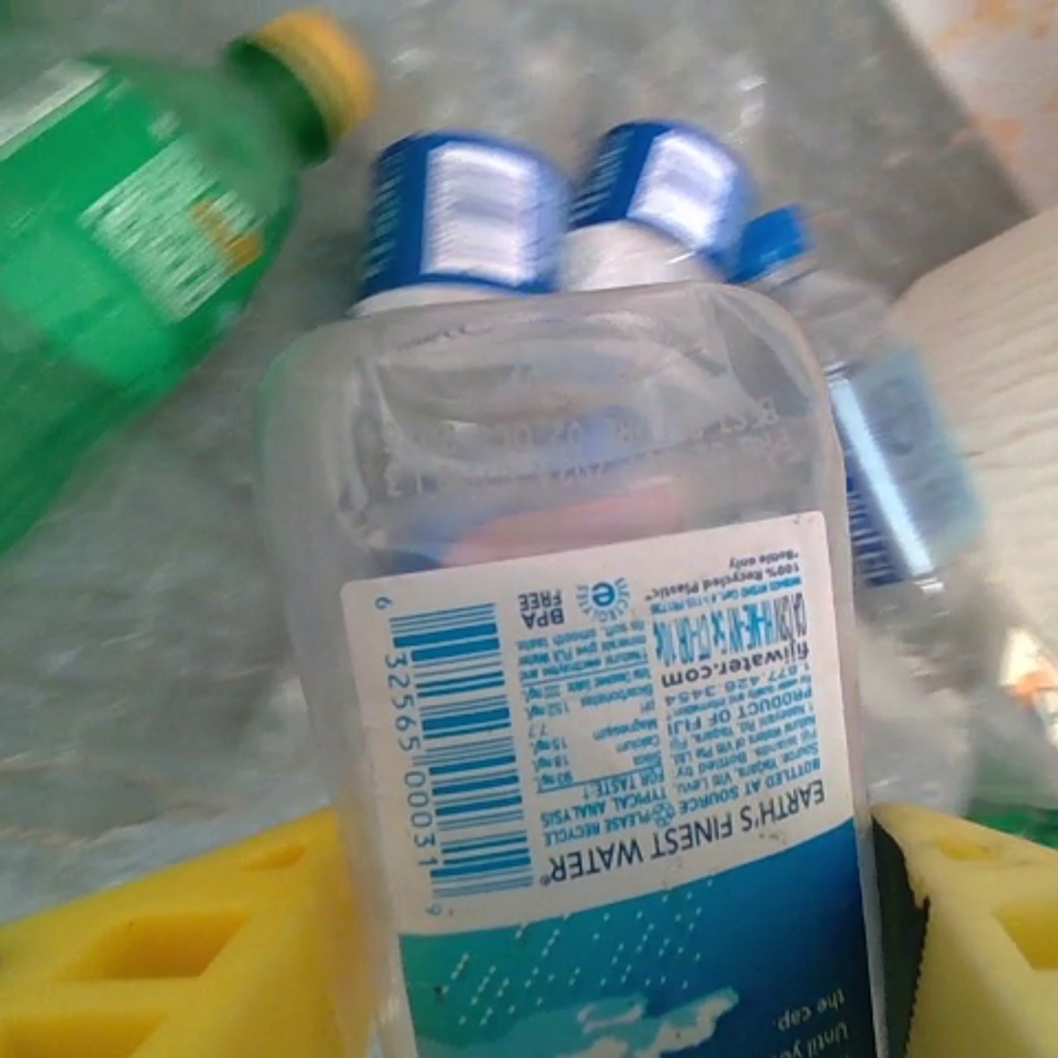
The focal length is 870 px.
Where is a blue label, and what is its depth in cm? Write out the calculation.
Position in the image: (470, 208)
Endpoints: (371, 217), (565, 217)
Apparent span = 565 - 371 = 194 px
Real span ≈ 5.0 cm
Distance from the camera = focal length · real span / apparent span = 870 · 5.0 / 194 = 22.4 cm
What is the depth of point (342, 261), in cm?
25.3
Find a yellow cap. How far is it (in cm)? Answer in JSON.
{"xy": [309, 42], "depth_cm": 21.2}
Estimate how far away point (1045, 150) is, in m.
0.53
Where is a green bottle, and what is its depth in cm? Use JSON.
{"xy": [113, 192], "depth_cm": 16.3}
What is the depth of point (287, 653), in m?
0.23
